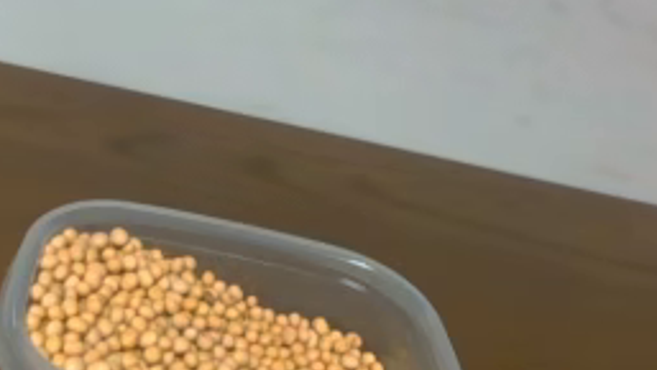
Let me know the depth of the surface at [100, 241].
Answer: Depth: 298 millimeters.
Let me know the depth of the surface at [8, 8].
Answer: Depth: 559 millimeters.
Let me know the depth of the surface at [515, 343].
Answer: Depth: 471 millimeters.
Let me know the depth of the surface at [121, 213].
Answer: Depth: 314 millimeters.
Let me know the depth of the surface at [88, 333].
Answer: Depth: 260 millimeters.
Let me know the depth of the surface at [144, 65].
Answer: Depth: 597 millimeters.
